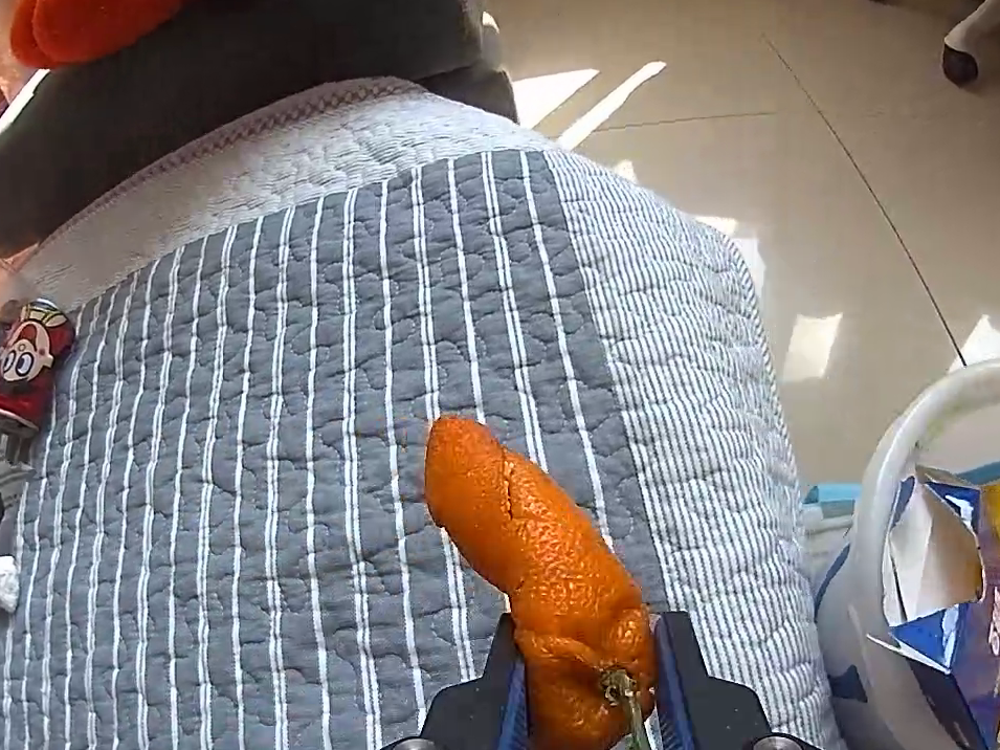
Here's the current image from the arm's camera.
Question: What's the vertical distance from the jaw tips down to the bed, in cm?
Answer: 10.7cm

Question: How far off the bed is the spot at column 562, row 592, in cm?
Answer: 13.6cm

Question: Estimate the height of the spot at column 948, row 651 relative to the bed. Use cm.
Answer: 5.8cm

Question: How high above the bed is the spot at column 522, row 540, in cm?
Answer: 13.4cm

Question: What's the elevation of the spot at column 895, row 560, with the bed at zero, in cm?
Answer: 3.9cm

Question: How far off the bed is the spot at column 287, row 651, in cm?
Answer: 0.0cm

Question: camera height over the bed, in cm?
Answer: 24.0cm

